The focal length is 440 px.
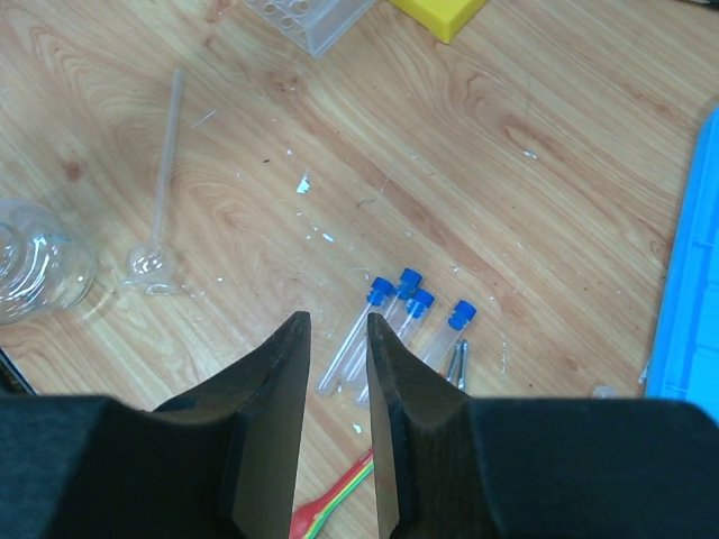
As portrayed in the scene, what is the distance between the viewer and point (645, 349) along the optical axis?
0.273 meters

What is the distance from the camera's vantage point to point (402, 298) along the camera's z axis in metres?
0.279

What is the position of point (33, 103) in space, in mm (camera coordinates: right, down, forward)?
(-250, -126, 334)

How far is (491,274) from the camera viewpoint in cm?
28.8

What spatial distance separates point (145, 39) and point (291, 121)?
141 millimetres

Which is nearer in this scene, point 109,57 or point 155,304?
point 155,304

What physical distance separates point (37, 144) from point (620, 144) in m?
0.426

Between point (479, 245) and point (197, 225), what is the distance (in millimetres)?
195

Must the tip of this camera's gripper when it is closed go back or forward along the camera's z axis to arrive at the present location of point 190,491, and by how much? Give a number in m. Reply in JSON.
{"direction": "back", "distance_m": 0.097}

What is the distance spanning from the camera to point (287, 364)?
0.100m

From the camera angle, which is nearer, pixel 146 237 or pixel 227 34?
pixel 146 237

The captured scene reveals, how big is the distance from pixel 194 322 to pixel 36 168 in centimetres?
17.4

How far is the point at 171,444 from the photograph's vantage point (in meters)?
0.044

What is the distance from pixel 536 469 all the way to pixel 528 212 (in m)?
0.289

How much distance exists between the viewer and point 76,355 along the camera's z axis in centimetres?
29.2

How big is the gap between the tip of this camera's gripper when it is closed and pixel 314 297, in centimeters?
14.4

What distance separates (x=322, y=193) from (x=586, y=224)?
7.09 inches

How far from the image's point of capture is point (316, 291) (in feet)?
0.958

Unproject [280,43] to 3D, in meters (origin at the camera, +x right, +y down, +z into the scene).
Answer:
(-0.058, -0.171, 0.333)

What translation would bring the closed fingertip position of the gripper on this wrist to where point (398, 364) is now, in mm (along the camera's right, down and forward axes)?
(16, 2, -51)

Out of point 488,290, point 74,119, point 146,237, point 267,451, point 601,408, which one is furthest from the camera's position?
point 74,119

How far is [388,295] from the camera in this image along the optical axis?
11.16 inches

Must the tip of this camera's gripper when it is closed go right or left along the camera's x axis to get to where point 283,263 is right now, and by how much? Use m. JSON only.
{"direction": "left", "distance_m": 0.043}

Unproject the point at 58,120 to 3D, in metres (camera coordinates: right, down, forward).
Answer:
(-0.227, -0.111, 0.330)

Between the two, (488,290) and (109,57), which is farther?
(109,57)

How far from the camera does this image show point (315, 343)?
28.5cm

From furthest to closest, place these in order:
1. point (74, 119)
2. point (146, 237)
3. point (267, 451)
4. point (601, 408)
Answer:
point (74, 119) > point (146, 237) > point (267, 451) > point (601, 408)
